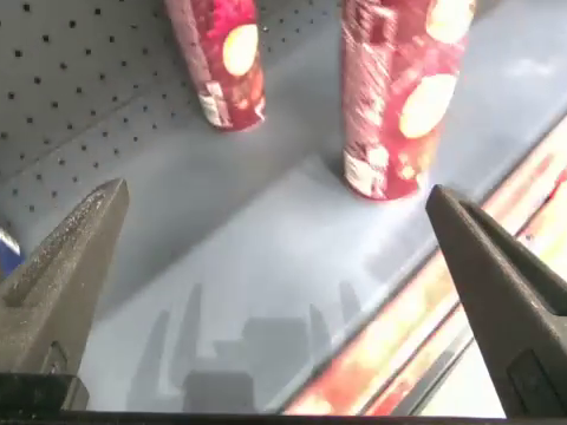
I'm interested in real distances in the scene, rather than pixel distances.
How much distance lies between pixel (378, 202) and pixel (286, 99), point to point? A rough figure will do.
Approximately 7 in.
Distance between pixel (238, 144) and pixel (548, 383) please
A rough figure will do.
roughly 14 in
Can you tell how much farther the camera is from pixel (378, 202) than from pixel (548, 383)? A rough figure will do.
That's about 10 in.
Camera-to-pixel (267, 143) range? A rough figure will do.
15 in from the camera.
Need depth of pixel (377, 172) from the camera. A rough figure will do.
Roughly 12 in.
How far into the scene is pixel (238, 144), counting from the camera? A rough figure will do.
Roughly 16 in.
